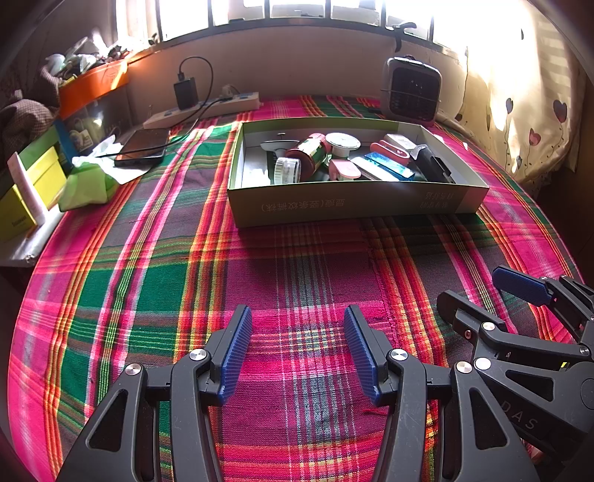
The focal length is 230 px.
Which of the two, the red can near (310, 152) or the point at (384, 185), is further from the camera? The more distant is the red can near (310, 152).
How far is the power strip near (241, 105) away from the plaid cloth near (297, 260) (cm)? Around 38.3 centimetres, point to point.
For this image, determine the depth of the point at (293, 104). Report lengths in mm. 404 millimetres, roughly.
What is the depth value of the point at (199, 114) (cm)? Approximately 36.9 centimetres.
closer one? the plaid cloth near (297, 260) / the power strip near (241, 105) Closer: the plaid cloth
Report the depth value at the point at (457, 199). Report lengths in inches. I'd say 6.6 inches.
